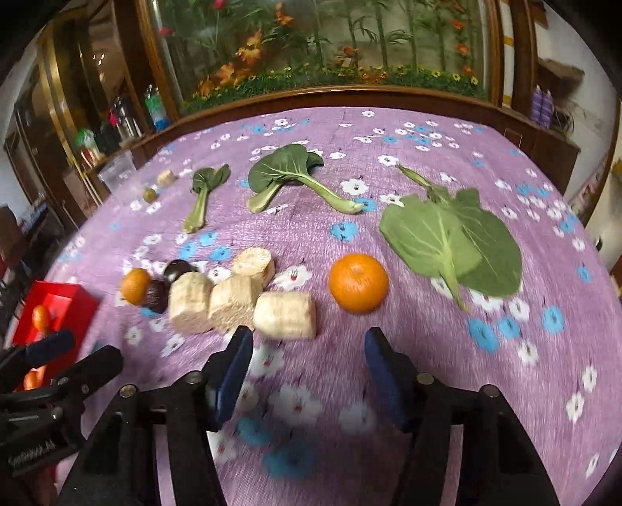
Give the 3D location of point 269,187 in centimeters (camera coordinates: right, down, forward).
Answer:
(-4.1, -8.7, 24.4)

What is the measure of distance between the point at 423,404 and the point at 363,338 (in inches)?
2.77

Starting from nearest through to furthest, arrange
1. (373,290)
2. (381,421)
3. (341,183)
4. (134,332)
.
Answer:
(381,421), (373,290), (134,332), (341,183)

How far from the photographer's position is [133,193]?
13.14 inches

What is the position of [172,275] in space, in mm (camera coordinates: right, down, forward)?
(-106, 5, 166)

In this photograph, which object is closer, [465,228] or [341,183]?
[465,228]

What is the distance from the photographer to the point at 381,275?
13.2cm

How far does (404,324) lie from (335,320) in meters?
0.043

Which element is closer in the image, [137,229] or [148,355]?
[148,355]

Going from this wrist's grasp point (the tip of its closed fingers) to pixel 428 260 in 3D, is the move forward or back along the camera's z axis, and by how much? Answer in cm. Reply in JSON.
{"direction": "forward", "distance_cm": 2.8}

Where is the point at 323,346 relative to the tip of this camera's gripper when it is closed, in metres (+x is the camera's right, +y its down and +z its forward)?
(0.008, 0.009, 0.004)

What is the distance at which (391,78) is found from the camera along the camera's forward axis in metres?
0.815

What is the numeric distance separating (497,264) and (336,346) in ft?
0.478

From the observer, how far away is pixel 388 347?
0.311ft

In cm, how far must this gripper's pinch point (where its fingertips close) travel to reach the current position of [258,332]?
3.6

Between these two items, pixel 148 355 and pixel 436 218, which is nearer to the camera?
pixel 148 355

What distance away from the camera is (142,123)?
3.512 ft

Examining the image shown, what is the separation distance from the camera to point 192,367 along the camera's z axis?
0.436ft

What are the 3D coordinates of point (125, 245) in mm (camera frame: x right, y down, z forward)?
(-232, -29, 239)

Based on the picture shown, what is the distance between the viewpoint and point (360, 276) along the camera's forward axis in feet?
0.429

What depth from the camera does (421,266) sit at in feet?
0.517

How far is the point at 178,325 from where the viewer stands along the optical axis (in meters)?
0.138

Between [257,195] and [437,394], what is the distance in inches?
9.21

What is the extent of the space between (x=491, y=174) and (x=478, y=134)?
18.9 cm

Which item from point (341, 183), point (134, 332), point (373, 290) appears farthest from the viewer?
point (341, 183)

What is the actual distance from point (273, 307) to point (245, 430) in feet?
0.239

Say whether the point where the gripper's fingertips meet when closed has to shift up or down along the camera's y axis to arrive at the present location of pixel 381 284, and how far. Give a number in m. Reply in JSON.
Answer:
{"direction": "up", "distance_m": 0.028}
